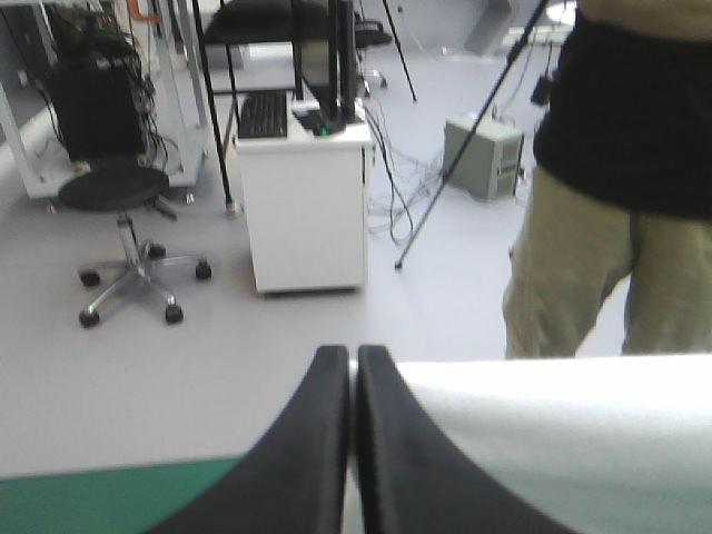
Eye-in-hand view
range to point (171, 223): 220.8 cm.
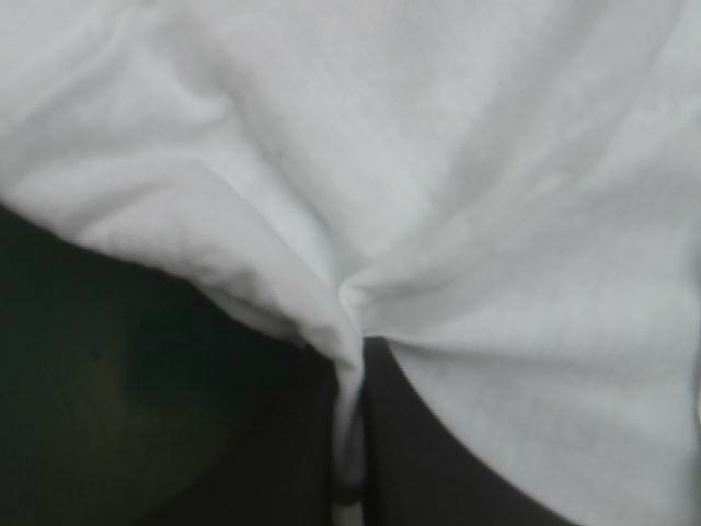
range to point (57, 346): 11.8 cm.
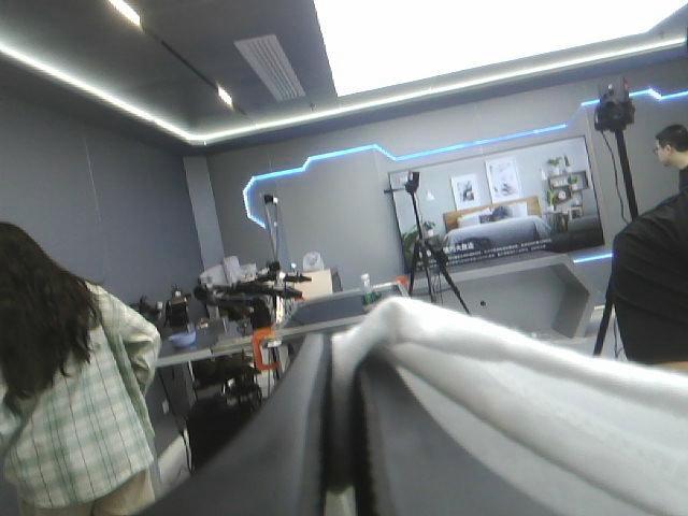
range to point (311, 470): 6.8 cm.
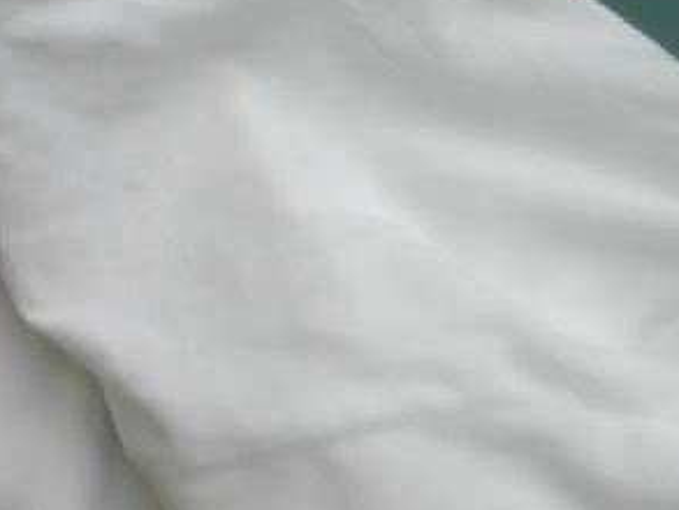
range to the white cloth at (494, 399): 23.9 cm.
